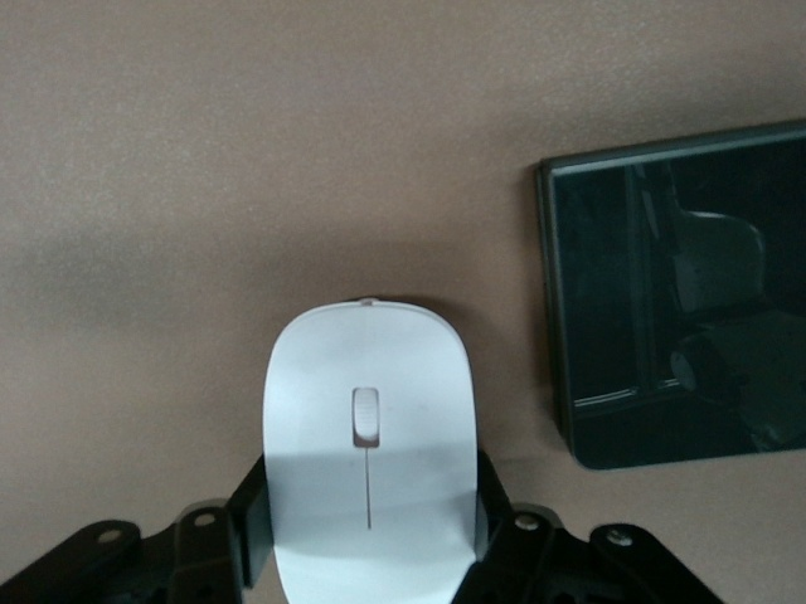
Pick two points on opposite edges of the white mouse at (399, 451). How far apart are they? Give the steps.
Real size: about 5.6 cm
Edge pixels: (265, 451), (475, 451)
Apparent size = 475 - 265 = 210 px
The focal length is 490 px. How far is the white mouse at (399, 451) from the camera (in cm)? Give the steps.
Distance from the camera = focal length * real size / apparent size = 490 * 5.6 / 210 = 13.1 cm
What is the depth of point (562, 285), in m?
0.12
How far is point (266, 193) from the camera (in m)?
0.13
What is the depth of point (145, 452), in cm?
15.3
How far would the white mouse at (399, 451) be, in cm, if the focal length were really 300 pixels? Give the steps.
Distance from the camera = focal length * real size / apparent size = 300 * 5.6 / 210 = 8.0 cm
